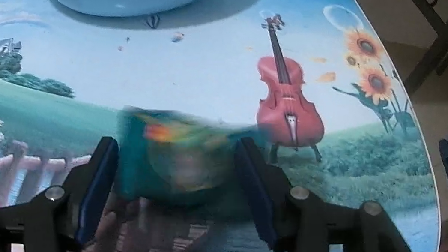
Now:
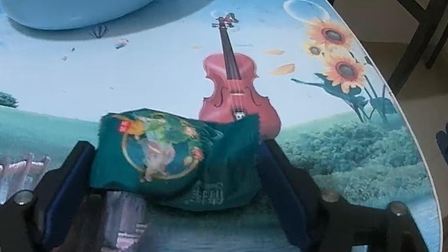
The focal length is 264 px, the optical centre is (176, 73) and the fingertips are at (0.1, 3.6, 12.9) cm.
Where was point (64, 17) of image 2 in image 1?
[116, 4]
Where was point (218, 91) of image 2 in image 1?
[272, 94]
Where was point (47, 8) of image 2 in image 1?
out of view
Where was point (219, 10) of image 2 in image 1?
[267, 10]
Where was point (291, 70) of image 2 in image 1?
[332, 78]
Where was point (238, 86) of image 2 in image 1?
[289, 91]
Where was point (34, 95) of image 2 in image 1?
[92, 85]
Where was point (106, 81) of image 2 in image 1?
[166, 76]
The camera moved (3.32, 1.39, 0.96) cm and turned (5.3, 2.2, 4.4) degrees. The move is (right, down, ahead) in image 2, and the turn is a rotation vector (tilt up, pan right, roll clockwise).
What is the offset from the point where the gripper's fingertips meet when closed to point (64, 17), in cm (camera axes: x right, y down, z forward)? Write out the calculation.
Same point in image 1: (116, 4)
Lens distortion: too large to triangulate
Depth by eye ≈ 18.6 cm
Right of the camera ≈ -8.6 cm
Down from the camera ≈ -4.3 cm
Offset = (right, down, depth) − fingertips = (-8.6, -4.3, 18.6) − (0.1, 3.6, 12.9) = (-8.7, -7.9, 5.7) cm
Between the fingers? no
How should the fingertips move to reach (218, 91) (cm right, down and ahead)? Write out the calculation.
Same point in image 1: (272, 94)
Lens distortion: too large to triangulate
Depth by eye ≈ 15.7 cm
Right of the camera = (x − centre x) × depth / focal length = (218 − 176) × 15.7 / 264 = 2.5 cm
Down from the camera = (y − centre y) × depth / focal length = (91 − 73) × 15.7 / 264 = 1.1 cm
Offset = (right, down, depth) − fingertips = (2.5, 1.1, 15.7) − (0.1, 3.6, 12.9) = (2.4, -2.5, 2.8) cm
Between the fingers? no
